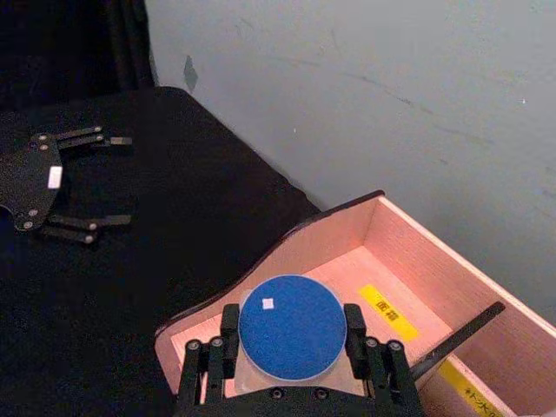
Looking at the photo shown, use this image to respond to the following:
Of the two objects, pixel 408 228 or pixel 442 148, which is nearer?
pixel 408 228

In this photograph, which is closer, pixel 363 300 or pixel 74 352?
pixel 363 300

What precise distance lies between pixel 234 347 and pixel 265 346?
13mm

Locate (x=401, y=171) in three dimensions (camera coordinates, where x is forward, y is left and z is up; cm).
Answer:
(33.3, -12.3, 3.6)

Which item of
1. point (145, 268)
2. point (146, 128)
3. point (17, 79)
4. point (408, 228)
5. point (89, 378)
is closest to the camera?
point (408, 228)

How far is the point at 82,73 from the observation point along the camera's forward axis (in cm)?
75.9

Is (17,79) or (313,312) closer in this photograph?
(313,312)

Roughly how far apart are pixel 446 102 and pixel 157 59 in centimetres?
73.1

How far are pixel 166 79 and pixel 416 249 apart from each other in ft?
2.454

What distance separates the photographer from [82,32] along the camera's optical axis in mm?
721

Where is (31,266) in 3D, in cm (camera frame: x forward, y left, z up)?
(36.2, 26.1, -6.2)

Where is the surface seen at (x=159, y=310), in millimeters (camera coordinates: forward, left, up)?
(331, 113, -99)

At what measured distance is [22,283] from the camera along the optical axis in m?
0.345

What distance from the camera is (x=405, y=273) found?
0.261 m

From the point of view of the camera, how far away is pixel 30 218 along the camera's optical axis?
0.244m

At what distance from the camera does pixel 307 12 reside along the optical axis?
14.21 inches

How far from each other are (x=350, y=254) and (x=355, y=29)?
210 mm

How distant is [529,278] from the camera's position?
267 mm

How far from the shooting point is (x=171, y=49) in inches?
28.08

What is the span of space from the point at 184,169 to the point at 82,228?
0.269m

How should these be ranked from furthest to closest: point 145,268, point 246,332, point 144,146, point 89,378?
point 144,146
point 145,268
point 89,378
point 246,332

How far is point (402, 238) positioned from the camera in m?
0.252

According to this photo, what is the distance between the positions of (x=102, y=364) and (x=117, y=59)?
0.709m
